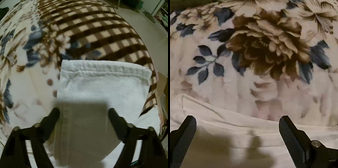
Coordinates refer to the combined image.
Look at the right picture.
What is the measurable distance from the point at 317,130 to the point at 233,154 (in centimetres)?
14.9

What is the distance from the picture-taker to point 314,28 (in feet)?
0.779

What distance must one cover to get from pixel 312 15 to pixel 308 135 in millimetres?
247

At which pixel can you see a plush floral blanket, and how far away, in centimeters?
(268, 47), 22.1 centimeters

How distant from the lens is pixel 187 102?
20.0 cm

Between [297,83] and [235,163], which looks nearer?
[235,163]

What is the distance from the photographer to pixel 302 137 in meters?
0.086

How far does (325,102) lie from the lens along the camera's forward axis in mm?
208

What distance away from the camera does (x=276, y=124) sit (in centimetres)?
20.0

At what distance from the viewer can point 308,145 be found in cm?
7.7

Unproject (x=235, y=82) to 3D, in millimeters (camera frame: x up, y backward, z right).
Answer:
(3, -209, -30)

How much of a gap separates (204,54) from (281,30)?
0.150 m

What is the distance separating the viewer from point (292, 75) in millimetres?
213

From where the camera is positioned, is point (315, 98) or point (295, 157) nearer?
point (295, 157)

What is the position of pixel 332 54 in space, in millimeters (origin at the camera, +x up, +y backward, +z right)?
(57, -225, 161)

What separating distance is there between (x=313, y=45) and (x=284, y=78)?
0.094 metres

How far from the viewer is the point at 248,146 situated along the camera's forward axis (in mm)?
190

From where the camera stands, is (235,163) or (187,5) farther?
(187,5)
